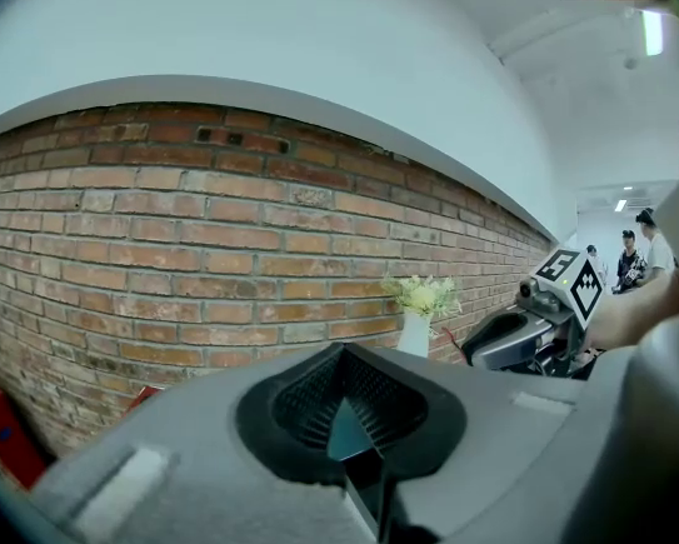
Operator: camera to the surface at (414, 109) distance pls
In cm, please. Answer in JSON.
Robot: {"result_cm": 36.7}
Operator: camera to the surface at (236, 275) distance pls
In cm, please. Answer in JSON.
Robot: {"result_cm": 40.5}
Operator: camera to the surface at (414, 289) distance pls
In cm, please. Answer in JSON.
Robot: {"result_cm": 46.4}
Operator: camera to the surface at (403, 153) distance pls
In cm, please. Answer in JSON.
Robot: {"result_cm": 47.7}
Operator: camera to the surface at (329, 309) distance pls
In cm, please. Answer in JSON.
Robot: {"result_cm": 50.7}
Operator: camera to the surface at (301, 119) distance pls
In cm, please. Answer in JSON.
Robot: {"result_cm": 35.8}
